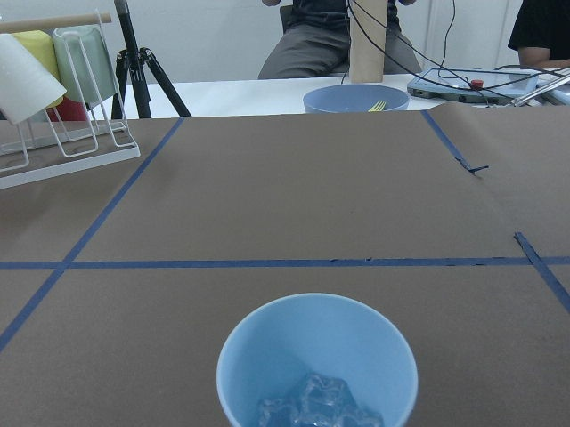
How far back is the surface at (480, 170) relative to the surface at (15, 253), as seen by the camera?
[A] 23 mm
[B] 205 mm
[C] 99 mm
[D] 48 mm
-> [C] 99 mm
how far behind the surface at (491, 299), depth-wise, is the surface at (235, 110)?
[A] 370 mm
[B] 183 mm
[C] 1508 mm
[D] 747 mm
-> [D] 747 mm
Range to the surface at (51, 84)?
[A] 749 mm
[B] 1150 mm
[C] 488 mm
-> [C] 488 mm
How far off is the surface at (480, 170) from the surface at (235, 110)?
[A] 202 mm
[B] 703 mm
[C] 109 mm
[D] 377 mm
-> [B] 703 mm
